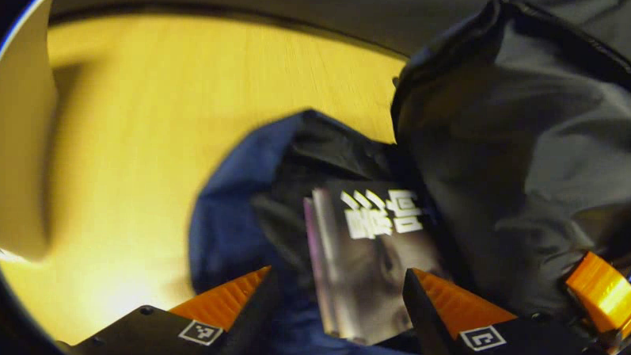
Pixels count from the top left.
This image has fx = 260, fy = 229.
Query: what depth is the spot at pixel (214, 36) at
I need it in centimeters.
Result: About 30.2 cm.
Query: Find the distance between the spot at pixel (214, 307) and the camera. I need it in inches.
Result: Approximately 3.7 in.
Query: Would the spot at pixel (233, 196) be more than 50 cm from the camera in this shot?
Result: No
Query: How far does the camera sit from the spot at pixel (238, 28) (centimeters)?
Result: Maybe 31.8 cm.
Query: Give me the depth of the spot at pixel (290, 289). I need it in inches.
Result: Roughly 9.7 in from the viewpoint.
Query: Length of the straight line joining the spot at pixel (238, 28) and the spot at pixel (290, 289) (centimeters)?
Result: Approximately 41.1 cm.
